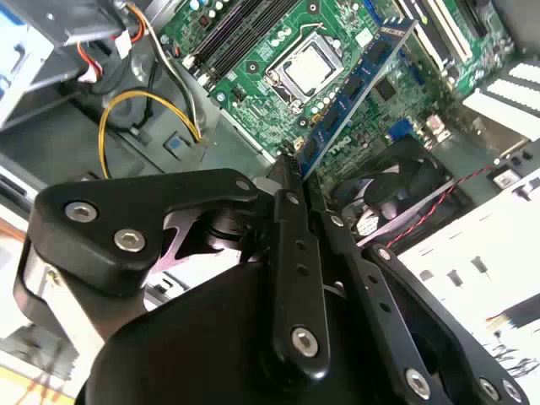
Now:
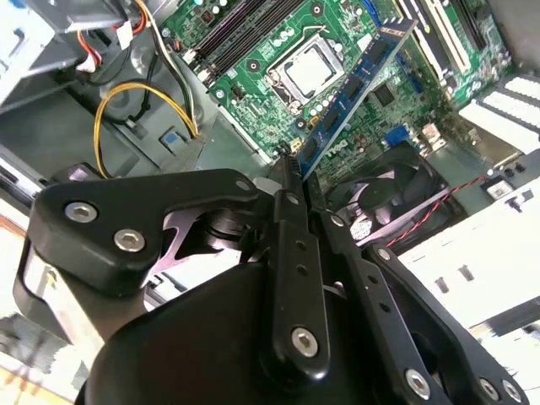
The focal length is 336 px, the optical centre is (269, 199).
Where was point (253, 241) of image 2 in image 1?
on the gripper
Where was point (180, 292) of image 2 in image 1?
hidden
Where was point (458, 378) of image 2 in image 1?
on the gripper
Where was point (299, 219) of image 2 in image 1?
on the gripper
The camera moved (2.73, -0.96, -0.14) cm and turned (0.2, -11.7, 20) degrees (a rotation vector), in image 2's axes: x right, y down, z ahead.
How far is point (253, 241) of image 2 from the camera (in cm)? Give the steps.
Match in image 1: it moves with the camera, so can't triangulate
Depth by eye ≈ 11.5 cm
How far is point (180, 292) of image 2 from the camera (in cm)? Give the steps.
Match in image 1: hidden, so can't triangulate
Depth by eye ≈ 26.4 cm
